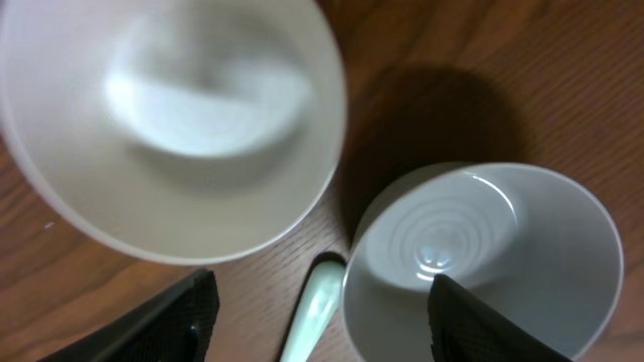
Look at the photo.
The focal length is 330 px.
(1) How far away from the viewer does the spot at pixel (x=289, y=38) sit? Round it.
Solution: 0.15 metres
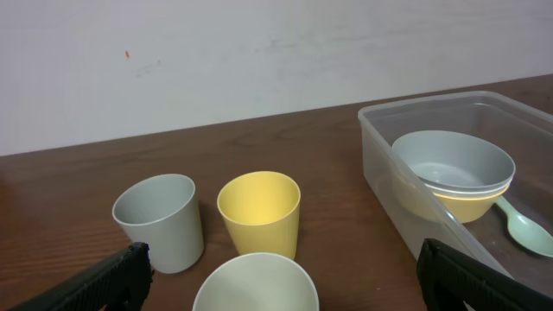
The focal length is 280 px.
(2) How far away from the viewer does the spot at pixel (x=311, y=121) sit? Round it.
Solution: 0.56 metres
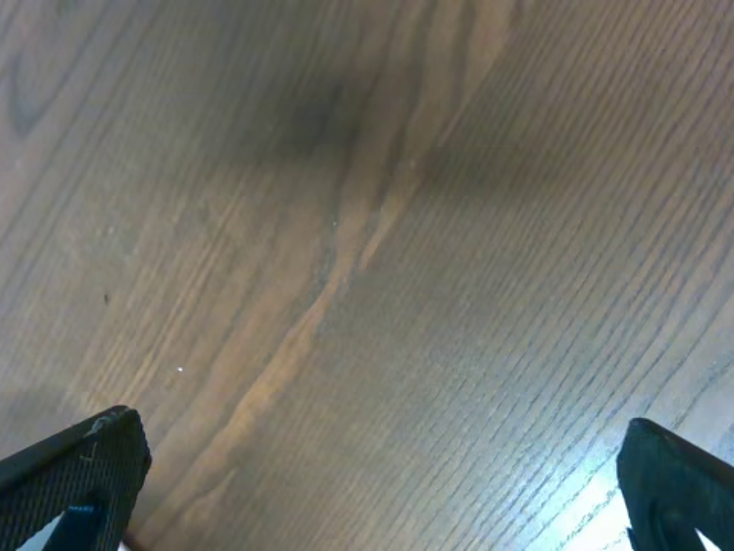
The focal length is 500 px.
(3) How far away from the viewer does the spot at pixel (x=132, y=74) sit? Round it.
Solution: 0.32 metres
